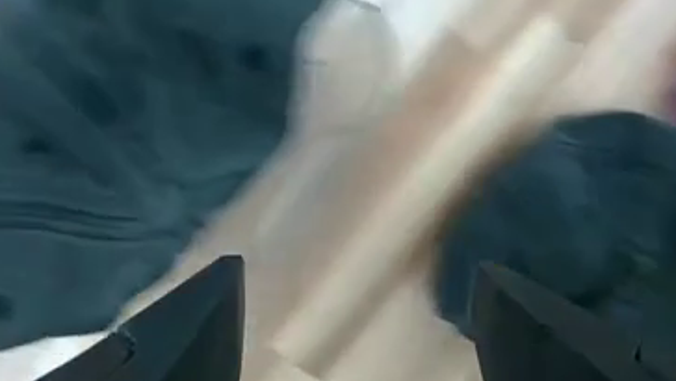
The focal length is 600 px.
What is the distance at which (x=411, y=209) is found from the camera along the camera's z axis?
0.393m

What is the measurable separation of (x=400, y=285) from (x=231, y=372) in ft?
1.037

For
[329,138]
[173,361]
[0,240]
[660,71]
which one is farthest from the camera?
[660,71]

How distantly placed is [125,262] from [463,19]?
259mm

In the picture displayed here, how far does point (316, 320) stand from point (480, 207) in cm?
12.8

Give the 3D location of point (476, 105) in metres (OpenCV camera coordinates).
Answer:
(0.089, -0.055, 0.390)

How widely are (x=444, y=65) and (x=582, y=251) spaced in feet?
0.496

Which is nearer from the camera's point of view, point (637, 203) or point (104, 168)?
point (104, 168)

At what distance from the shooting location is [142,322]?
0.078 m

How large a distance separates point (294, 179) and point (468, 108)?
121 millimetres

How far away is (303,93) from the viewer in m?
0.362

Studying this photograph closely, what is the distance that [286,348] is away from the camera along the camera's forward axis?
39.0 centimetres

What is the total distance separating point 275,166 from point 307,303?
3.61 inches

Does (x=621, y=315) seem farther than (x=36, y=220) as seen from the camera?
Yes

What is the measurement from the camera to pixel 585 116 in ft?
1.301

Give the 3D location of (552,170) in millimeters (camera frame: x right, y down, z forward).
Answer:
(135, -13, 382)

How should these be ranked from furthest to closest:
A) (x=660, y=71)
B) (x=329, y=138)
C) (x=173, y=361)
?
(x=660, y=71) → (x=329, y=138) → (x=173, y=361)

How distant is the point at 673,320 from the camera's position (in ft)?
1.427

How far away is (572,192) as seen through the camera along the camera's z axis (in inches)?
15.21

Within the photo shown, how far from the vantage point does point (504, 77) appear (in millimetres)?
392

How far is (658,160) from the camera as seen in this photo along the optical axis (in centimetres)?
38.6

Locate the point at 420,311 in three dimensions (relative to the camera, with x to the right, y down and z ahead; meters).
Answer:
(0.055, 0.081, 0.408)

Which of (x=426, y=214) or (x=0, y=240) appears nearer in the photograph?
(x=0, y=240)
